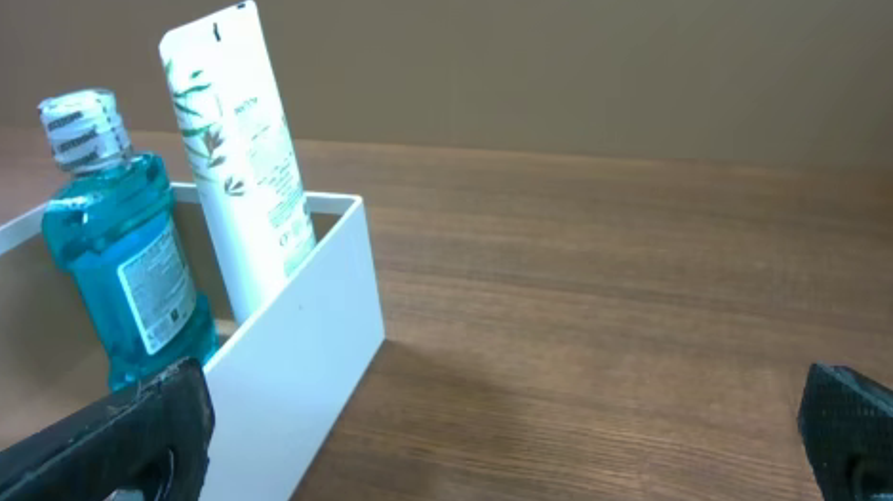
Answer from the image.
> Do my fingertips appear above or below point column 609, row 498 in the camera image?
Above.
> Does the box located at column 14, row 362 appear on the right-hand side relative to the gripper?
No.
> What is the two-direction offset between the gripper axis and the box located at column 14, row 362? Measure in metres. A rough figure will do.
Left: 0.28m, then down: 0.17m.
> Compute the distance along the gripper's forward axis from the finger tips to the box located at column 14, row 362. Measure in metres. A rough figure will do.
Approx. 0.19m.
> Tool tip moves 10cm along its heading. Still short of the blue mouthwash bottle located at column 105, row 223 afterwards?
Yes.
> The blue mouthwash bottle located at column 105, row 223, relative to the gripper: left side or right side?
Left.
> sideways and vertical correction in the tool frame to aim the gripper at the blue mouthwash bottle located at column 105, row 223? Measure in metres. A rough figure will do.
Left: 0.20m, then down: 0.07m.
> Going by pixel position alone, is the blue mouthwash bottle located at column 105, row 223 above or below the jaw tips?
Above.
